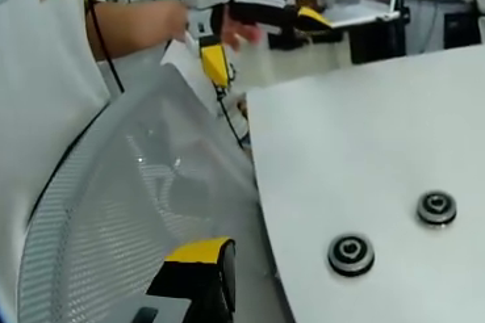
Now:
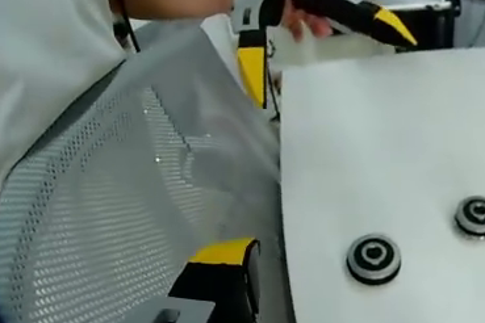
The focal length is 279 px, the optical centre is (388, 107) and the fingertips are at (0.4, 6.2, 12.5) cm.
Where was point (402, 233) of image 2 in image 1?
[372, 228]
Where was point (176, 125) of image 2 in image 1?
[148, 155]
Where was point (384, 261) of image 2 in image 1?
[359, 255]
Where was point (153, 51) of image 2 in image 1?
[134, 91]
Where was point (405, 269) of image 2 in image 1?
[379, 260]
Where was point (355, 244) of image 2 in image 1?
[333, 243]
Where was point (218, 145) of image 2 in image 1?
[195, 171]
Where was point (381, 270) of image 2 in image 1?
[358, 262]
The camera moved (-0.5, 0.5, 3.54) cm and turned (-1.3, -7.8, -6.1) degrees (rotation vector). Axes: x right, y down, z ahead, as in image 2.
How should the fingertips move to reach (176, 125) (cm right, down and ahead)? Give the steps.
Same point in image 1: (148, 155)
Lens distortion: too large to triangulate
Estimated depth ≈ 20.3 cm
Right of the camera ≈ -19.4 cm
Down from the camera ≈ 1.6 cm
Offset = (right, down, depth) − fingertips = (-19.4, 1.6, 20.3) − (0.4, 6.2, 12.5) = (-19.8, -4.6, 7.8) cm
If I closed now, would that point be between the fingertips? no
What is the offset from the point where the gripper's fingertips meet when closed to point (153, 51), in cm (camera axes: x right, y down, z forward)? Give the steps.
Same point in image 1: (134, 91)
Lens distortion: too large to triangulate
Estimated depth ≈ 19.2 cm
Right of the camera ≈ -22.4 cm
Down from the camera ≈ -5.3 cm
Offset = (right, down, depth) − fingertips = (-22.4, -5.3, 19.2) − (0.4, 6.2, 12.5) = (-22.8, -11.5, 6.7) cm
If I closed now, would that point be between the fingertips? no
